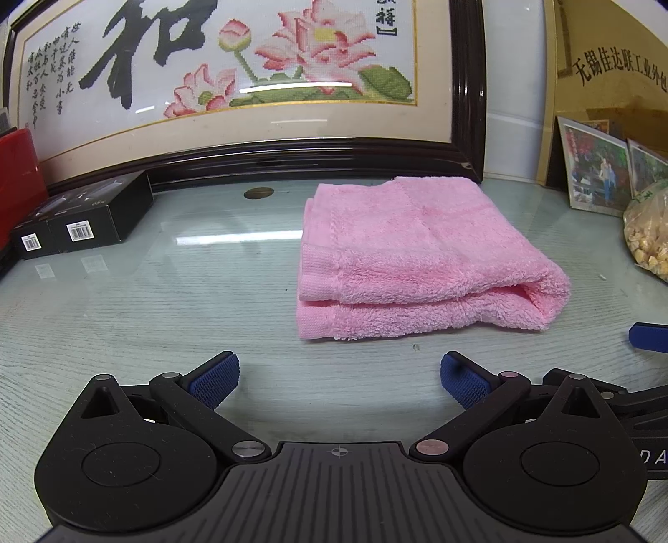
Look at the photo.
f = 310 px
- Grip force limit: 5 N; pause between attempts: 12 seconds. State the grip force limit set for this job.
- 5 N
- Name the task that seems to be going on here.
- Folding or picking up a towel
- How much more distant from the viewpoint is pixel (173,110) than pixel (242,274)?
- 3.6 inches
- depth check: pixel (223,219) beyond pixel (342,307)?
- yes
- Need depth of the large framed embroidery at (250,75) from the camera.
- 11.8 inches
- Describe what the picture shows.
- A two-jawed black gripper faces a folded pink towel on a pale tabletop, with a framed floral picture with Chinese calligraphy, a black box and small photos behind it.
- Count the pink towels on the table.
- There is one pink towel.
